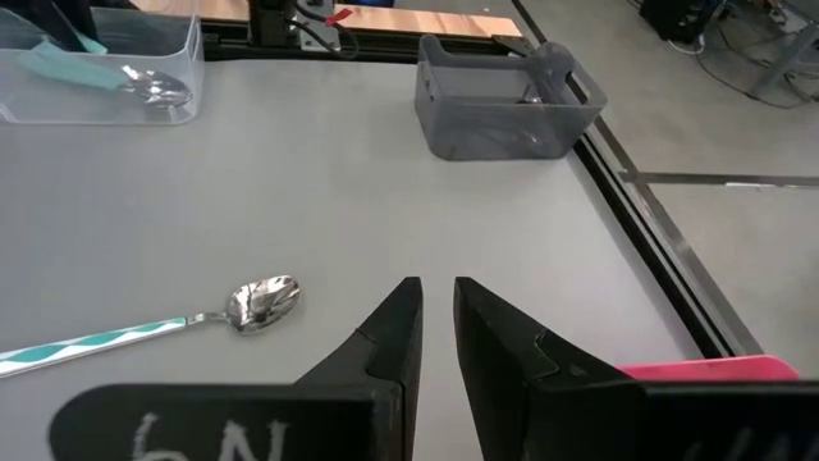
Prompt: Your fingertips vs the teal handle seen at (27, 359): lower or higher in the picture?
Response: The fingertips are higher in the picture.

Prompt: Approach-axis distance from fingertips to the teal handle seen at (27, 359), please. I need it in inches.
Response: About 4.9 in, forward only.

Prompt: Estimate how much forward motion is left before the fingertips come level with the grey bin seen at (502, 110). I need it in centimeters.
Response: Roughly 34.5 cm.

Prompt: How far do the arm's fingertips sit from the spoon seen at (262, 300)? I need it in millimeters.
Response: 235 mm away.

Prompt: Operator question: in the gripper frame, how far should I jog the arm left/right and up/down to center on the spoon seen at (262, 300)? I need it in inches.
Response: To line the gripper up with the spoon seen at (262, 300) in its own frame, it should move 4.7 in to the left and 4.1 in down.

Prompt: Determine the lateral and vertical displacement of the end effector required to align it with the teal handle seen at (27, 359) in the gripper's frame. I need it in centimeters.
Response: The gripper should go 25.8 cm to the left and 12.0 cm down.

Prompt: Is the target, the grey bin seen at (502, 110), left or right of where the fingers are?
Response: Right.

